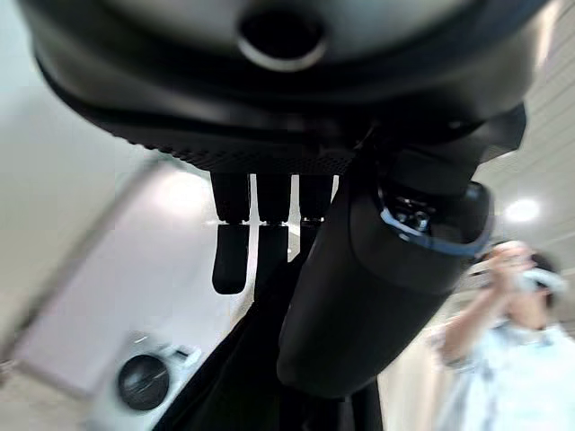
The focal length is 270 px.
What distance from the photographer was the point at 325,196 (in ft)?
0.464

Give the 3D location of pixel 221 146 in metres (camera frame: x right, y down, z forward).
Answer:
(-0.020, -0.020, 0.070)

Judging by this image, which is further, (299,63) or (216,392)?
(216,392)

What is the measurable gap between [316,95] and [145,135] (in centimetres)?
4.0

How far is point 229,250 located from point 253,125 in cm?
9.5

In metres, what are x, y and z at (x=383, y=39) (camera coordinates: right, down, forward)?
(0.014, -0.031, 0.046)

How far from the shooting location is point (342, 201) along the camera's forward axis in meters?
0.065

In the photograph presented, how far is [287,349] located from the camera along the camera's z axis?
82mm

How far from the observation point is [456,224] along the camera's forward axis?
6.1 centimetres

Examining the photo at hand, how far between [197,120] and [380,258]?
0.163 feet

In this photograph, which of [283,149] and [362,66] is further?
[283,149]

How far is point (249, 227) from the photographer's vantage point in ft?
0.499

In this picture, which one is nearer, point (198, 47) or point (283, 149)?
point (198, 47)

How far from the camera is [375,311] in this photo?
6.5cm

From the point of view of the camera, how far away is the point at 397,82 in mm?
51

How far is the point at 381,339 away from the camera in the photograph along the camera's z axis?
69 millimetres
